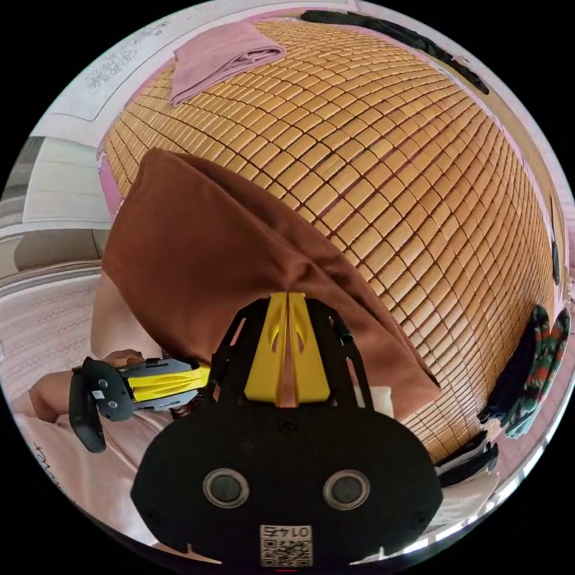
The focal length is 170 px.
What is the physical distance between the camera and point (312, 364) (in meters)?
0.070

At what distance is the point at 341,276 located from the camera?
0.158m

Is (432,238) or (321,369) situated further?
(432,238)

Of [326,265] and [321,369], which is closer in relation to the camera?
[321,369]

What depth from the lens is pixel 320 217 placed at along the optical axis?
0.173 m

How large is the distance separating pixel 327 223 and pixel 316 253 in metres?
0.046

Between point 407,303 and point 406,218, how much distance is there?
103 mm

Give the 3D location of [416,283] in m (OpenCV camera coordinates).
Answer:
(0.156, -0.012, 0.169)

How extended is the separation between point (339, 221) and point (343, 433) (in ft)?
0.604

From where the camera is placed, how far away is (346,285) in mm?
159

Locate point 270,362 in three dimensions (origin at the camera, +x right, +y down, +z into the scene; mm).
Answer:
(-8, 31, 71)

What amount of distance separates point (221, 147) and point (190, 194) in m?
0.090

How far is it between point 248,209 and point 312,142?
121 mm

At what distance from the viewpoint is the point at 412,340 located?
7.05 inches

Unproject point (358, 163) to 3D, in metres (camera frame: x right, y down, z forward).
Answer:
(0.083, -0.152, 0.153)

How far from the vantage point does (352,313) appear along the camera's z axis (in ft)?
0.524

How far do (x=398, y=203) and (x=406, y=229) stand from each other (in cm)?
3.1

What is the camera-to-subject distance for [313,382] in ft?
0.206

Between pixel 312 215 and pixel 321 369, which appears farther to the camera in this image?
pixel 312 215

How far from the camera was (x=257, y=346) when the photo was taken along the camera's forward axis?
0.256 ft

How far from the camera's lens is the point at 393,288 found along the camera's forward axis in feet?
0.573
